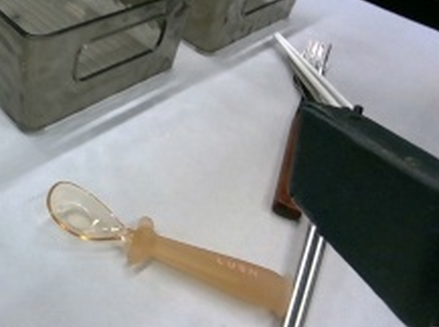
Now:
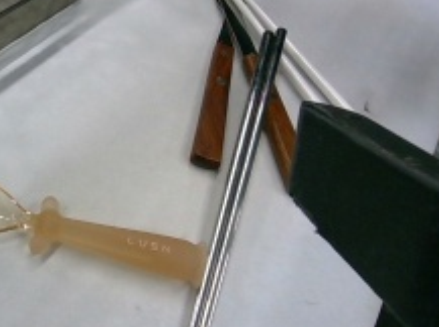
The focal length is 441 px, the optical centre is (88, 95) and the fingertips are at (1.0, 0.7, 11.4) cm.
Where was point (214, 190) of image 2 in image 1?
[296, 237]
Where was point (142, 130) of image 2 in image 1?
[227, 178]
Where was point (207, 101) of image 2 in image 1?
[288, 160]
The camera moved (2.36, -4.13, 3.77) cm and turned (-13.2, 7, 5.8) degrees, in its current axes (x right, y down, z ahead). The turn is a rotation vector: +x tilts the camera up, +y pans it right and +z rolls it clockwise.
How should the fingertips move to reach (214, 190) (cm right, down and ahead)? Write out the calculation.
In image 1: (296, 237)
Lens distortion: small
Corrected for the turn = (296, 237) rotated by (13.2, -7, -5.8) degrees = (234, 110)
Parallax in y = 110 - 190 = -80 px
Pixels from centre = 110 - 95 = 15 px
Depth = (focal length * move down - pixels from centre * move ahead) / parallax = (441 * (-4.13) - 15 * 3.77) / (-80) = (-1821.33 - 56.55) / (-80) = -1877.88 / (-80) = 23.5 cm
Right of the camera = (x - centre x) * depth / focal length = (214 - 88) * 23.5 / 441 = 6.7 cm
Down from the camera = (y - centre y) * depth / focal length = (190 - 95) * 23.5 / 441 = 5.1 cm
Offset = (right, down, depth) - fingertips = (6.7, 5.1, 23.5) - (1.0, 0.7, 11.4) = (5.7, 4.4, 12.1) cm
Is that point where the fingertips would close? no
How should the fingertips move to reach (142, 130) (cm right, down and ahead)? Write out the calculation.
In image 1: (227, 178)
Lens distortion: small
Corrected for the turn = (227, 178) rotated by (13.2, -7, -5.8) degrees = (170, 63)
Parallax in y = 63 - 130 = -67 px
Pixels from centre = 63 - 95 = -32 px
Depth = (focal length * move down - pixels from centre * move ahead) / parallax = (441 * (-4.13) - (-32) * 3.77) / (-67) = (-1821.33 - (-120.64)) / (-67) = -1700.69 / (-67) = 25.4 cm
Right of the camera = (x - centre x) * depth / focal length = (142 - 88) * 25.4 / 441 = 3.1 cm
Down from the camera = (y - centre y) * depth / focal length = (130 - 95) * 25.4 / 441 = 2.0 cm
Offset = (right, down, depth) - fingertips = (3.1, 2.0, 25.4) - (1.0, 0.7, 11.4) = (2.1, 1.3, 14.0) cm
Is that point where the fingertips would close? no
